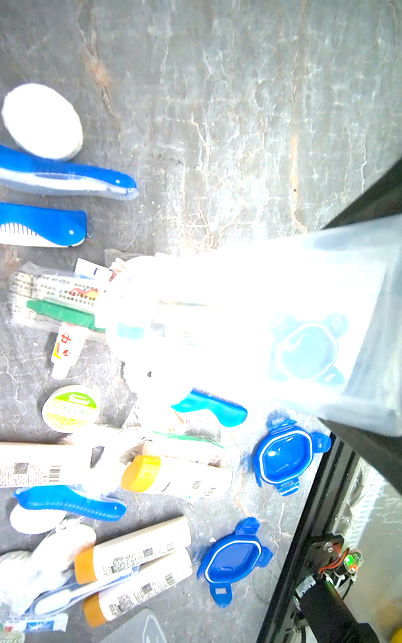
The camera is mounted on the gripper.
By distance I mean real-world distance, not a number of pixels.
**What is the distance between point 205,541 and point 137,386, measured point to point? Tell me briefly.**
I get 0.264 m.

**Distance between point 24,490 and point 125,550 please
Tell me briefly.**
Looks like 0.130 m.

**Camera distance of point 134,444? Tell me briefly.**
Looks like 0.219 m.

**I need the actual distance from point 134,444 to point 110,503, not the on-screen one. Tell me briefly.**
Close to 0.090 m.

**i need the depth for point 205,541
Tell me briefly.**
I'd estimate 0.312 m.

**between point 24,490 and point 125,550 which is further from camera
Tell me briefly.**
Point 125,550 is the more distant one.

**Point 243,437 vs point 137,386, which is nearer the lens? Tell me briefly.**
I'd say point 137,386.

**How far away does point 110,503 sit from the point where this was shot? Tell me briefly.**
Roughly 0.246 m.

